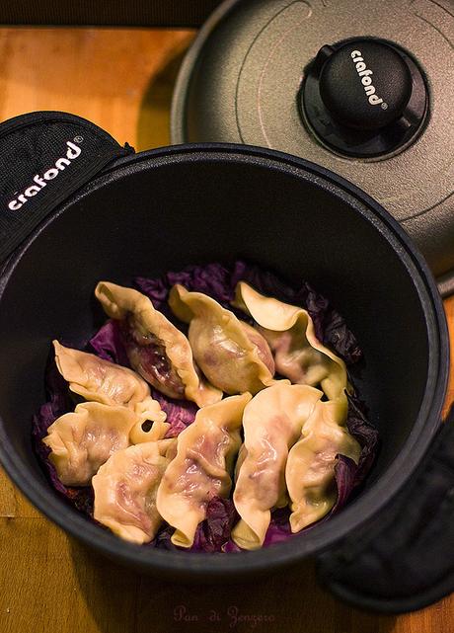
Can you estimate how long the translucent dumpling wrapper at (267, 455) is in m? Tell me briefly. About 0.092 m, I think.
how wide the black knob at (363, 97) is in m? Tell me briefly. Looks like 0.071 m.
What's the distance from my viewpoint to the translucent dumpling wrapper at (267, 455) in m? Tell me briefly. About 0.621 m.
